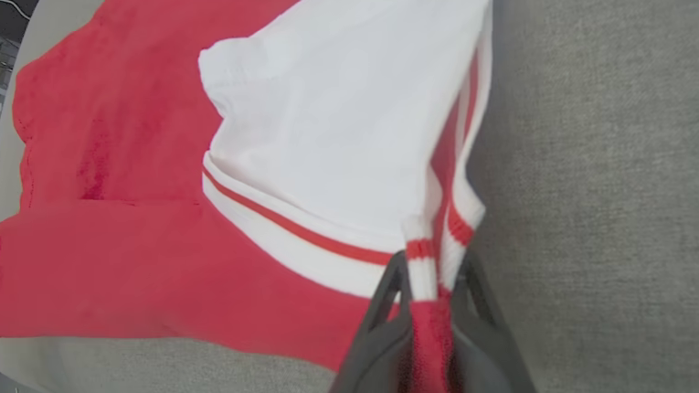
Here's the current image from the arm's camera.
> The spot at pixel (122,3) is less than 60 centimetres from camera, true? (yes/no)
Yes
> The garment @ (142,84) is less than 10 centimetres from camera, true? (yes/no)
No
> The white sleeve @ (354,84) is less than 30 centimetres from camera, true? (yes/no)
Yes
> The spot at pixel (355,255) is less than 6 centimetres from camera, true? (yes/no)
No
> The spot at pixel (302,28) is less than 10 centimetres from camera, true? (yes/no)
No
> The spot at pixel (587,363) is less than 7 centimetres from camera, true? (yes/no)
No
